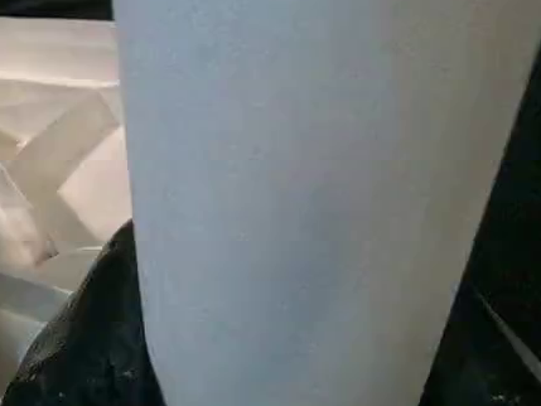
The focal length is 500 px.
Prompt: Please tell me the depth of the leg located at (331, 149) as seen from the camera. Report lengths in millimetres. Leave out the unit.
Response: 49

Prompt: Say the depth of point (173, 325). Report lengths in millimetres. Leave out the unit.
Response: 65

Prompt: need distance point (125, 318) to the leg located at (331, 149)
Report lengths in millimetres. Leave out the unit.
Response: 40

